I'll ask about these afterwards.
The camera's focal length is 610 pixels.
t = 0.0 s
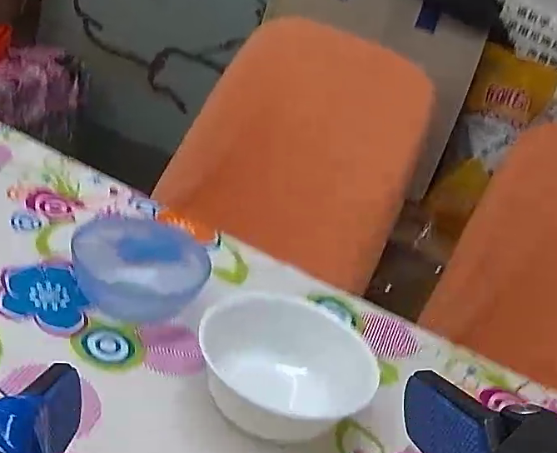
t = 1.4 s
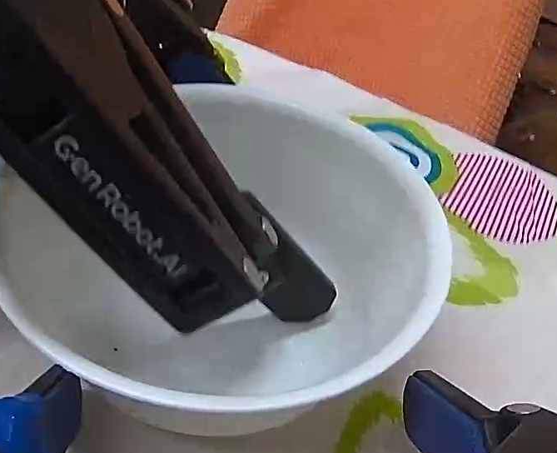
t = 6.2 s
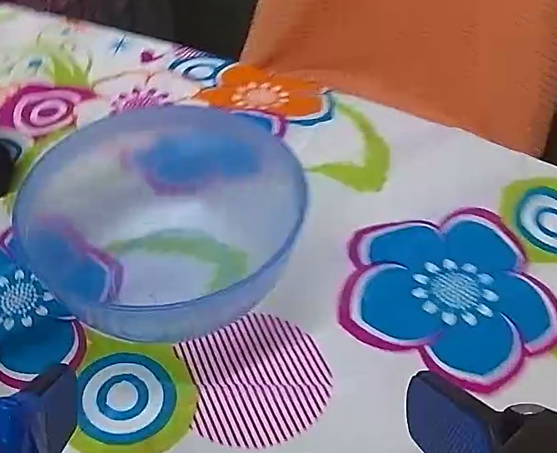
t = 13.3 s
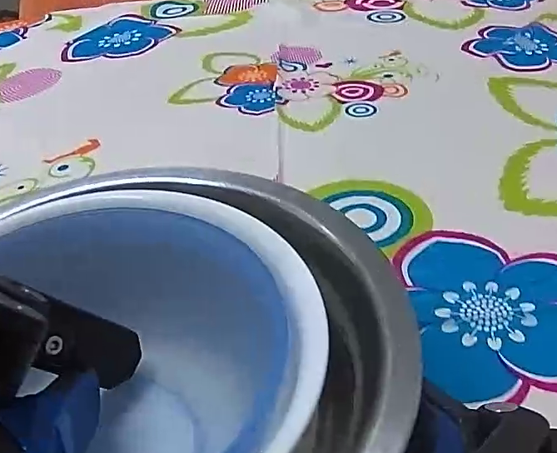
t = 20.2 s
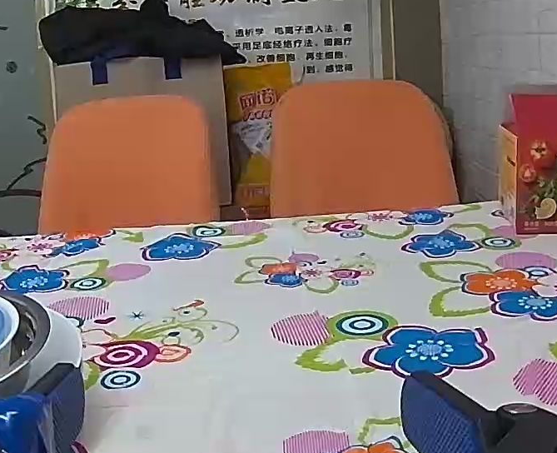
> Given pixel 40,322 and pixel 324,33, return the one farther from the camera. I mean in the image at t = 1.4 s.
pixel 324,33
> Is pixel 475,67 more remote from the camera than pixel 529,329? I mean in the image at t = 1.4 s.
yes
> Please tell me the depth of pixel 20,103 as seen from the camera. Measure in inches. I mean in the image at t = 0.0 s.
approximately 55.9 inches
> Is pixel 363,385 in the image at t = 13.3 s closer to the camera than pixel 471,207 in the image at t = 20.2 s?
yes
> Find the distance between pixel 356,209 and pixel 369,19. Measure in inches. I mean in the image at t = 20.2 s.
approximately 26.2 inches
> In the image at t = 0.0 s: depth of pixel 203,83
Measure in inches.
approximately 63.3 inches
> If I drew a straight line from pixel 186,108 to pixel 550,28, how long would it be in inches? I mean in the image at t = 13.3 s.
approximately 10.3 inches
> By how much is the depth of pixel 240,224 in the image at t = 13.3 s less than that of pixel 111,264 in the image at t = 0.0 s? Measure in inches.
11.7 inches
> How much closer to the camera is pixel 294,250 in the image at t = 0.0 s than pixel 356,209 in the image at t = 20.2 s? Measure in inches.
10.3 inches
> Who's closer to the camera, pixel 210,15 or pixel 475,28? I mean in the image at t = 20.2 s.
pixel 475,28
